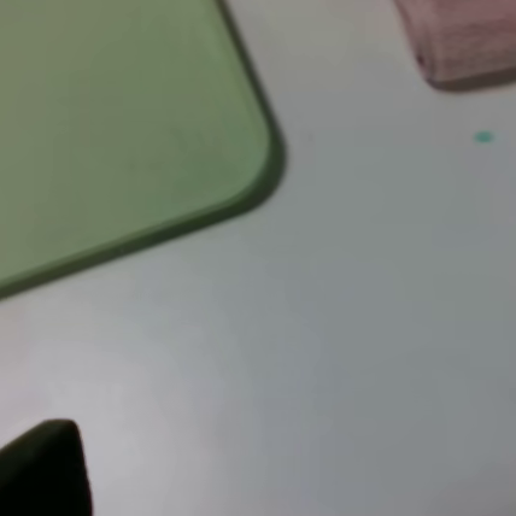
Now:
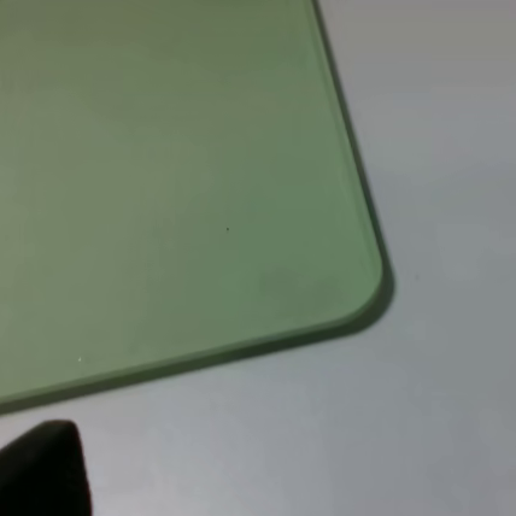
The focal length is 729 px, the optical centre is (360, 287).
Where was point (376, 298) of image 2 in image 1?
[268, 169]
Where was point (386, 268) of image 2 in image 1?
[274, 133]
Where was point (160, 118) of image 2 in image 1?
out of view
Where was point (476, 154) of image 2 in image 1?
out of view
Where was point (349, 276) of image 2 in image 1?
[234, 146]
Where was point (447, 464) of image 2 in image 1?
[366, 343]
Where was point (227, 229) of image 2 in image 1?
[81, 102]
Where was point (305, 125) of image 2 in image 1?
out of view
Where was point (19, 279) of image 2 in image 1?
out of view
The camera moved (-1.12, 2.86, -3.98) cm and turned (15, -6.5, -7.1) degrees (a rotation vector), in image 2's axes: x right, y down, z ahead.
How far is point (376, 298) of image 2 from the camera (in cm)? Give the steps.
Same point in image 1: (268, 169)
Lens distortion: small
Corrected for the turn = (268, 169) rotated by (-15, 6.5, 7.1) degrees = (355, 356)
Disparity in y = 356 − 298 = 58 px
Pixels from centre = 356 − 287 = 69 px
Depth = (focal length × move down − pixels from centre × move ahead) ÷ disparity = (729 × 2.86 − 69 × (-3.98)) ÷ 58 = (2084.94 − (-274.62)) ÷ 58 = 2359.56 ÷ 58 = 40.7 cm
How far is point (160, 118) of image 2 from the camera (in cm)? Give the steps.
Same point in image 1: out of view, so can't triangulate
Estimated depth ≈ 50.1 cm
